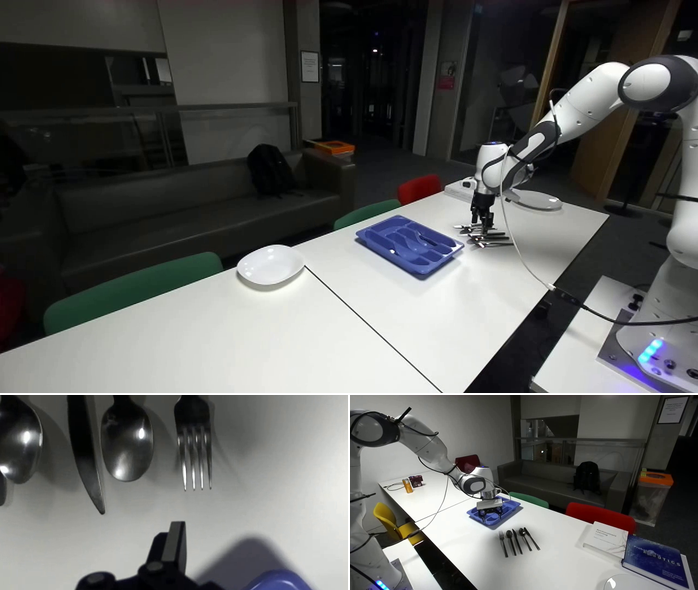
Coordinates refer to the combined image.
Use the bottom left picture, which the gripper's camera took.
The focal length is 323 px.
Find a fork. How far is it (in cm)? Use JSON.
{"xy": [192, 416], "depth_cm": 24.0}
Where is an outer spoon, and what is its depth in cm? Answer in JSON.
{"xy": [16, 439], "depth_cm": 23.3}
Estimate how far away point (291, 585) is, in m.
0.268
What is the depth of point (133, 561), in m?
0.281
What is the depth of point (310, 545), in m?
0.273
